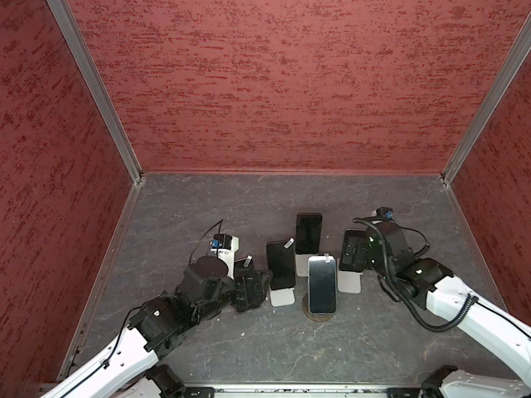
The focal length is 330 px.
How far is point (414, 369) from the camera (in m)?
0.813
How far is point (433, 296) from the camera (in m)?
0.544
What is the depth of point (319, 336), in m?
0.860
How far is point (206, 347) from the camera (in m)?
0.843
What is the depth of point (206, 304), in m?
0.564
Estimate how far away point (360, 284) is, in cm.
94.3
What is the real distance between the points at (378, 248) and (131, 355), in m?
0.456
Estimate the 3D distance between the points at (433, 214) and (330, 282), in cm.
50.6
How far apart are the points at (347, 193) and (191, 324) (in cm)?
78.6
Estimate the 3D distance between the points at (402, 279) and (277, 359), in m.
0.418
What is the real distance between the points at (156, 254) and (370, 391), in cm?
71.4
